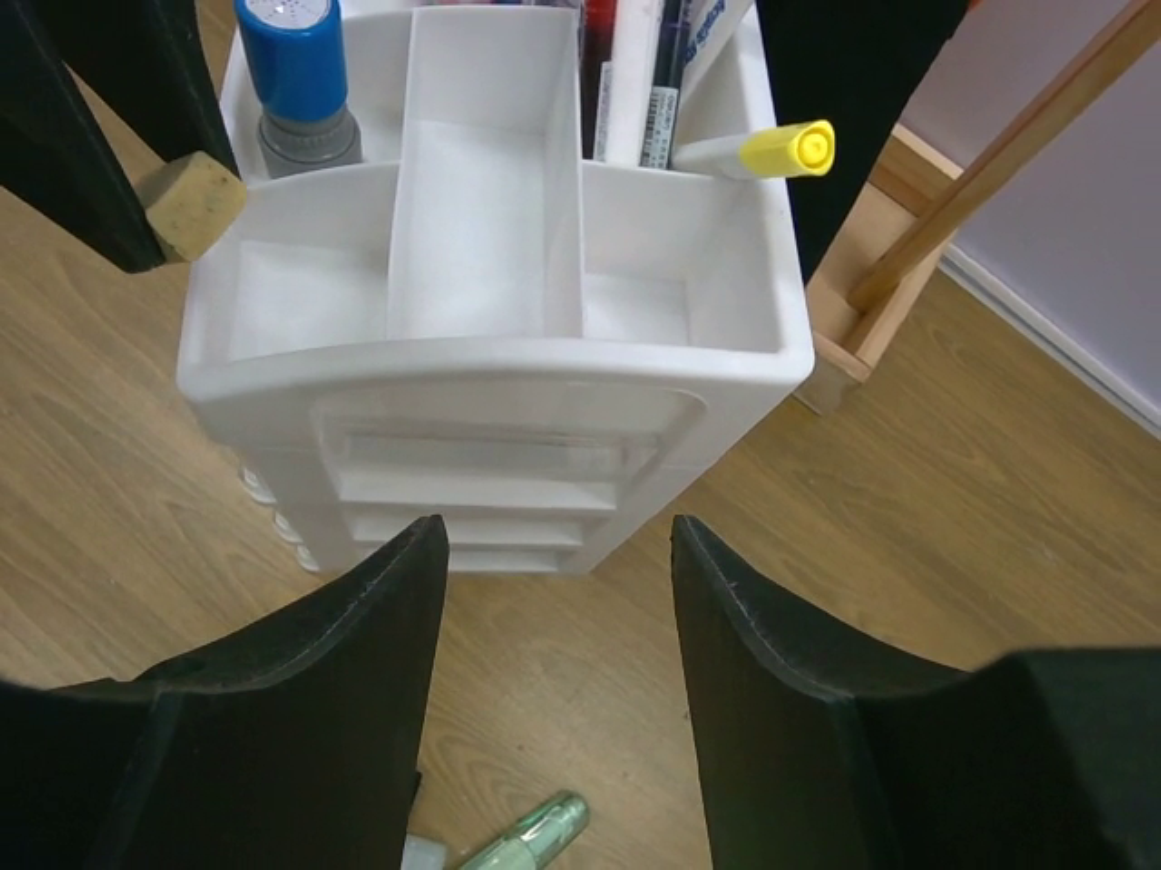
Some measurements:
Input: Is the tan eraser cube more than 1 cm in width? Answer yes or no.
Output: Yes.
